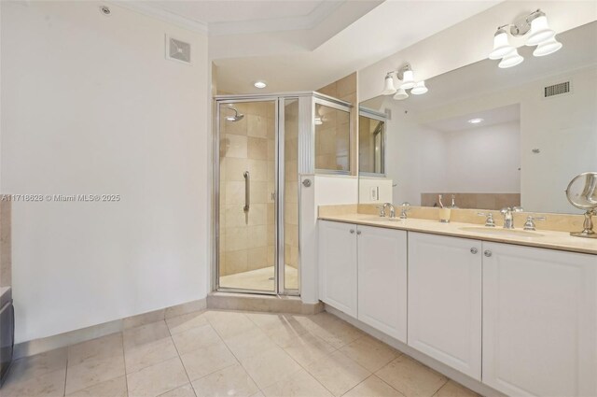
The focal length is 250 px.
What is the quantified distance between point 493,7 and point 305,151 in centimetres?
169

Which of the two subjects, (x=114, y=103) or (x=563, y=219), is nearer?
(x=563, y=219)

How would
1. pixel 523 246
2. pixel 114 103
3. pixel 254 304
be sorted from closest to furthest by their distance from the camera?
1. pixel 523 246
2. pixel 114 103
3. pixel 254 304

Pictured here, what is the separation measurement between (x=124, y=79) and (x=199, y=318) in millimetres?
2061

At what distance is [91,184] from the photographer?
74.5 inches

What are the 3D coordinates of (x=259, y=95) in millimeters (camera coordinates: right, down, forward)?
(-384, -1017, 2504)

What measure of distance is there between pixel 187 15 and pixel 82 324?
2622 mm

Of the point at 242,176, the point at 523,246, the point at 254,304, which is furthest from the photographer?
the point at 242,176

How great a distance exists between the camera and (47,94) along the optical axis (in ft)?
5.72

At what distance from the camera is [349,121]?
2.73 meters

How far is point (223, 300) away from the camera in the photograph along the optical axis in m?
2.40

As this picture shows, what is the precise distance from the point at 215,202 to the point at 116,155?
892 millimetres

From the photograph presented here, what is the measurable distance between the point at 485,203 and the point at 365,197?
40.8 inches

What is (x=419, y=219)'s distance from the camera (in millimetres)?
2178

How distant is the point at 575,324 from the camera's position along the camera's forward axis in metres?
1.02

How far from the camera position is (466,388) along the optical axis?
4.66ft

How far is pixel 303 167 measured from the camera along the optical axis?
8.04 ft

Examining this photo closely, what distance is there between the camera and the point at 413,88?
7.20ft

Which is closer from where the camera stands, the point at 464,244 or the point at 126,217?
the point at 464,244

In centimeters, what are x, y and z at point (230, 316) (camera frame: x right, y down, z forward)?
(-61, 105, 226)

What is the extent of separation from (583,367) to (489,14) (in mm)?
2085

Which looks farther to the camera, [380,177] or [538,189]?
[380,177]

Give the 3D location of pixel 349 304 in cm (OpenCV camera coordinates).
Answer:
(41, 84, 202)
